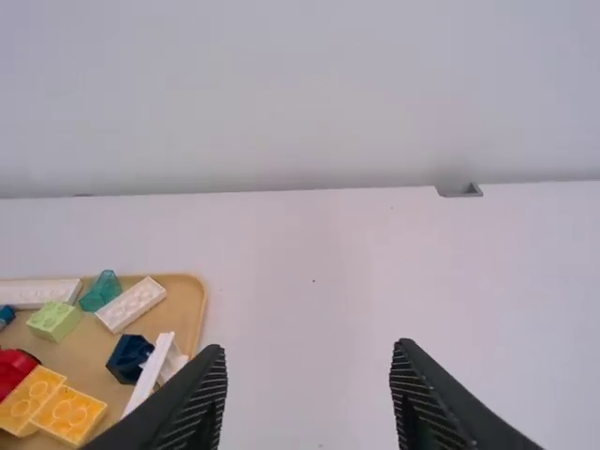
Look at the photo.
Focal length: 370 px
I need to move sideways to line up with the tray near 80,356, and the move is 22 cm to the left.
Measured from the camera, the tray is 34 cm away.
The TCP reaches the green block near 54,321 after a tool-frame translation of 25 cm to the left, 16 cm down and 21 cm forward.
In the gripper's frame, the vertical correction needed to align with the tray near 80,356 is 19 cm down.
